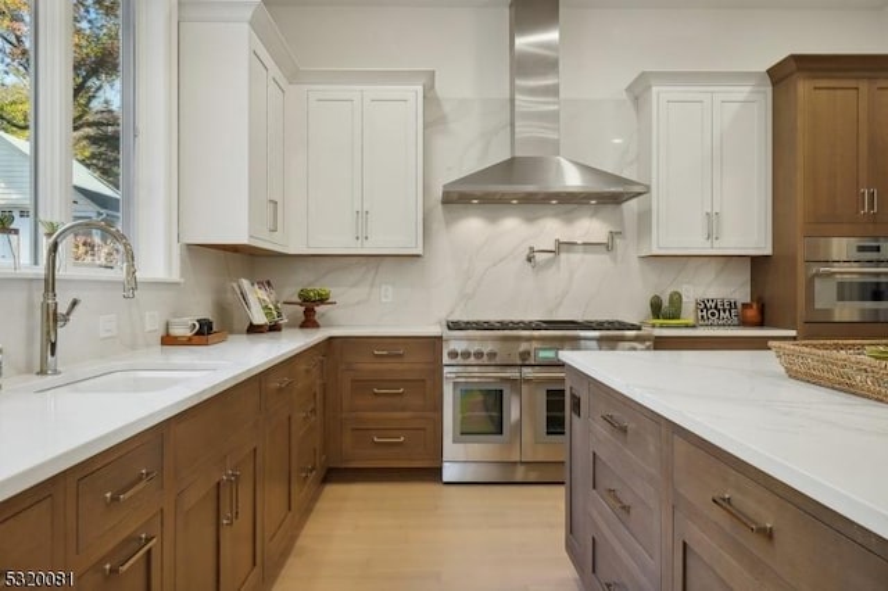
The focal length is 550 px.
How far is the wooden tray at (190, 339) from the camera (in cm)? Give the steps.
Edge pixels: (160, 341), (227, 337)
True size ≈ 29.9 cm
Apparent size = √((227 − 160)² + (341 − 337)²) = 67 px
Distance = focal length × true size / apparent size = 550 × 29.9 / 67 = 245.4 cm
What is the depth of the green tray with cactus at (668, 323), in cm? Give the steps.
Edge pixels: (642, 323), (694, 322)
True size ≈ 34.4 cm
Apparent size = √((694 − 642)² + (323 − 322)²) = 52 px
Distance = focal length × true size / apparent size = 550 × 34.4 / 52 = 363.8 cm
